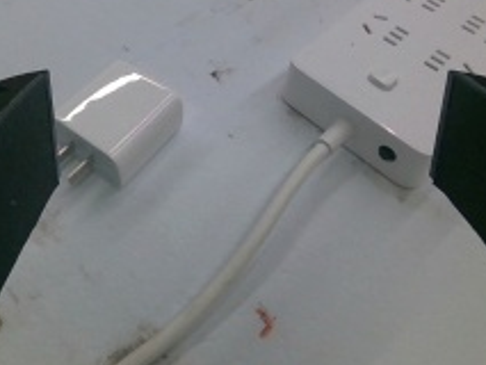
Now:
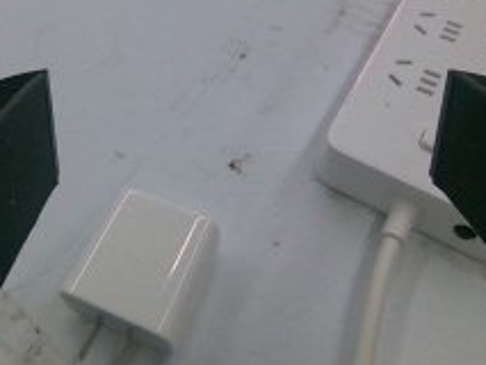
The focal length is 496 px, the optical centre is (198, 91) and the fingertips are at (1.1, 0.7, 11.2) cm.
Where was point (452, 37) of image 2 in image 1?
[433, 8]
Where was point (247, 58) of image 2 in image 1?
[255, 0]
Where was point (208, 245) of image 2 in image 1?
[171, 113]
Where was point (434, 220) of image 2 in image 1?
[365, 140]
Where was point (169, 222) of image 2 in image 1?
[147, 93]
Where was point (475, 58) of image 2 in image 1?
[446, 27]
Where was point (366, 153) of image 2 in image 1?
[321, 76]
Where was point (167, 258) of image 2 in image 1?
[134, 112]
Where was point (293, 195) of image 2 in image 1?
[257, 105]
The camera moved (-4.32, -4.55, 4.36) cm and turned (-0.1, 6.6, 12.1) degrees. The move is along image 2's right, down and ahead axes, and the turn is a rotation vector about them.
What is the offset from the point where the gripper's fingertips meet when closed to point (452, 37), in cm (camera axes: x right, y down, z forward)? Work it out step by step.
In image 1: (433, 8)
Lens distortion: small
Corrected for the turn = (433, 8) rotated by (0.1, -6.6, -12.1) degrees = (346, -29)
Disparity in x = 346 - 452 = -106 px
Pixels from centre = 346 - 198 = 148 px
Depth = (focal length * move right - pixels from centre * move ahead) / disparity = (496 * (-4.32) - 148 * 4.36) / (-106) = (-2142.72 - 645.28) / (-106) = -2788 / (-106) = 26.3 cm
Right of the camera = (x - centre x) * depth / focal length = (452 - 198) * 26.3 / 496 = 13.5 cm
Down from the camera = (y - centre y) * depth / focal length = (37 - 91) * 26.3 / 496 = -2.9 cm
Offset = (right, down, depth) - fingertips = (13.5, -2.9, 26.3) - (1.1, 0.7, 11.2) = (12.4, -3.6, 15.1) cm
Would the fingertips close on that exact spot? no
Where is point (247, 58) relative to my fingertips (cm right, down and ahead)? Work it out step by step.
In image 1: (255, 0)
Lens distortion: small
Corrected for the turn = (255, 0) rotated by (0.1, -6.6, -12.1) degrees = (178, -4)
Disparity in x = 178 - 247 = -69 px
Pixels from centre = 178 - 198 = -20 px
Depth = (focal length * move right - pixels from centre * move ahead) / disparity = (496 * (-4.32) - (-20) * 4.36) / (-69) = (-2142.72 - (-87.2)) / (-69) = -2055.52 / (-69) = 29.8 cm
Right of the camera = (x - centre x) * depth / focal length = (247 - 198) * 29.8 / 496 = 2.9 cm
Down from the camera = (y - centre y) * depth / focal length = (58 - 91) * 29.8 / 496 = -2.0 cm
Offset = (right, down, depth) - fingertips = (2.9, -2.0, 29.8) - (1.1, 0.7, 11.2) = (1.8, -2.7, 18.6) cm
Would the fingertips close on that exact spot? no
